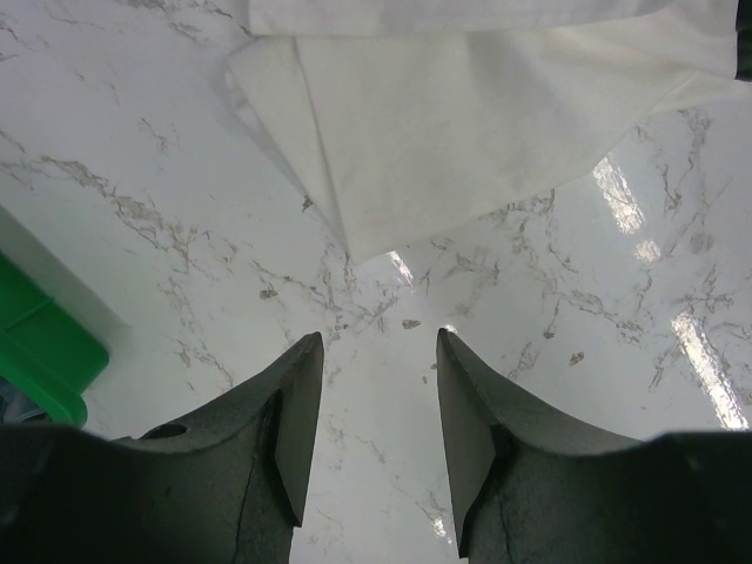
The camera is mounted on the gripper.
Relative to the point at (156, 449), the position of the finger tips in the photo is higher.
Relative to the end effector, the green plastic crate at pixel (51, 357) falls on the left.
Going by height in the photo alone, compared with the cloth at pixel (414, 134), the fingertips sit lower.
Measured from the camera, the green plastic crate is 10 inches away.
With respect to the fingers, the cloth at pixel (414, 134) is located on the right.
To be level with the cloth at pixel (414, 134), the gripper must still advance 5 inches.
